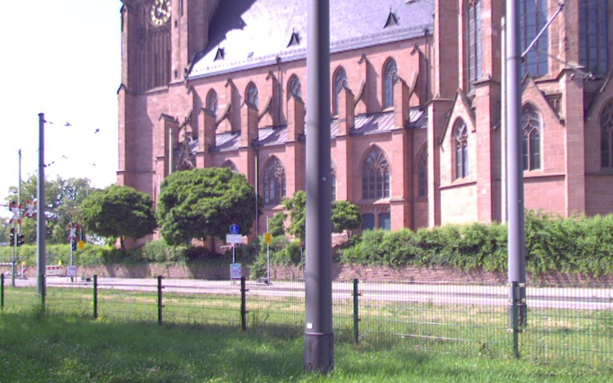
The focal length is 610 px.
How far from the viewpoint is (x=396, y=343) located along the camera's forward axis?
9685 mm

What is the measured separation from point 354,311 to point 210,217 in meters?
25.0

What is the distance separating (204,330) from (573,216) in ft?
74.5

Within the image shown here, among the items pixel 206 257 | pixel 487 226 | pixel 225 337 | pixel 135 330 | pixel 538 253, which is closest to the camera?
pixel 225 337

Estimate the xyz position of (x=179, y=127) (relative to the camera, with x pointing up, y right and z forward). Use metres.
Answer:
(6.43, -13.37, 64.93)

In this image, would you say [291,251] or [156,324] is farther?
[291,251]

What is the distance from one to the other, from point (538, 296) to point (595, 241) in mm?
4447

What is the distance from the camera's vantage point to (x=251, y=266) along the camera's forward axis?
135 feet

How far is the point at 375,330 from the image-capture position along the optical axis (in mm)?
11377

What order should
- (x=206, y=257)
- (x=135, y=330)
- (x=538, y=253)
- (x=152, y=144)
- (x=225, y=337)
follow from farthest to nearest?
(x=152, y=144)
(x=206, y=257)
(x=538, y=253)
(x=135, y=330)
(x=225, y=337)

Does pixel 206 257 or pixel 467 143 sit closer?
pixel 467 143

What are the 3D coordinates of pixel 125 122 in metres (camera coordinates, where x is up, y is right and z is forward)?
(7.76, -21.06, 71.87)

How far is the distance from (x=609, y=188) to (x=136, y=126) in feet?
175

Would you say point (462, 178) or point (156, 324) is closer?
point (156, 324)

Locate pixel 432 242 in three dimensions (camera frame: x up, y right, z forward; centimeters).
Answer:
(-268, 673, 3287)

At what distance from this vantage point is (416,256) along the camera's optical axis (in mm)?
33352

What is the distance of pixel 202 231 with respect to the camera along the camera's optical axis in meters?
42.4

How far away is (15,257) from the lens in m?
63.0

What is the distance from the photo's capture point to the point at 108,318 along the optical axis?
15.0 m

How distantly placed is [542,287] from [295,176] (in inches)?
1140

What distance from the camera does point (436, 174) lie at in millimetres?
41029

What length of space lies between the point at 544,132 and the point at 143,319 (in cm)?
2772

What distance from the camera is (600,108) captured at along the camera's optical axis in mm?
35498
